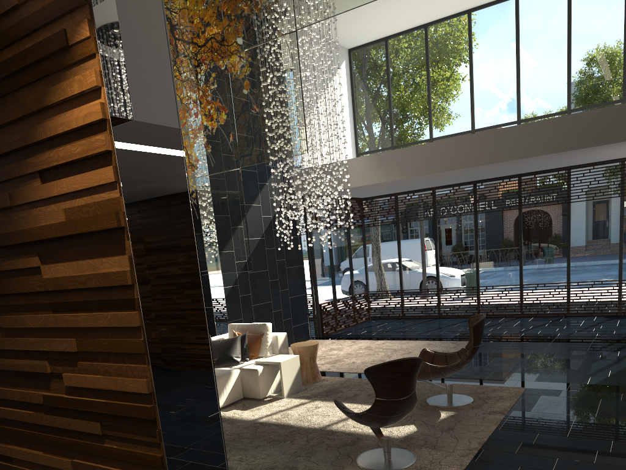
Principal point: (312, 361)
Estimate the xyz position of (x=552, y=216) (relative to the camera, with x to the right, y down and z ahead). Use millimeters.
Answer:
(4592, -2788, 10115)

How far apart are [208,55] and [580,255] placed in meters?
9.10

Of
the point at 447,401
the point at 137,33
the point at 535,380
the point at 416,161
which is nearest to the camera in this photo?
the point at 137,33

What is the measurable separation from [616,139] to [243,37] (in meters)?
6.72

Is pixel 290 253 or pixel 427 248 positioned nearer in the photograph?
pixel 290 253

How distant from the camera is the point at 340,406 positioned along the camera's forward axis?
4303mm

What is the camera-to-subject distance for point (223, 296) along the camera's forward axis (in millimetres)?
8418

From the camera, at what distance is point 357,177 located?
9.59 metres

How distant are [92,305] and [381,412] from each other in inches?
99.1

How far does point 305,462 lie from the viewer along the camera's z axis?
443cm

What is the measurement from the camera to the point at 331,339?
10.3 metres

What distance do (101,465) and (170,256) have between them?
887mm

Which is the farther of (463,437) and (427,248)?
(427,248)

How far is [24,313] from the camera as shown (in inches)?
85.0

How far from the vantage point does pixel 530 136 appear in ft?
26.1

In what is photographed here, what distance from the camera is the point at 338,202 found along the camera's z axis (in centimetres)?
1112

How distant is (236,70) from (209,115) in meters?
0.28

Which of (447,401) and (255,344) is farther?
(255,344)

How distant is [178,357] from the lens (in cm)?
193

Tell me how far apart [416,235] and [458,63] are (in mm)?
3381

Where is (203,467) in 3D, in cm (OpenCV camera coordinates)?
(-43, 41, 206)

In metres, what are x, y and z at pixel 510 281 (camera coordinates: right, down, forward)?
(4.04, -1.65, 10.79)

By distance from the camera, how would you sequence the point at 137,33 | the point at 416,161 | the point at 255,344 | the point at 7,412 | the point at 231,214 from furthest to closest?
the point at 416,161, the point at 255,344, the point at 231,214, the point at 7,412, the point at 137,33
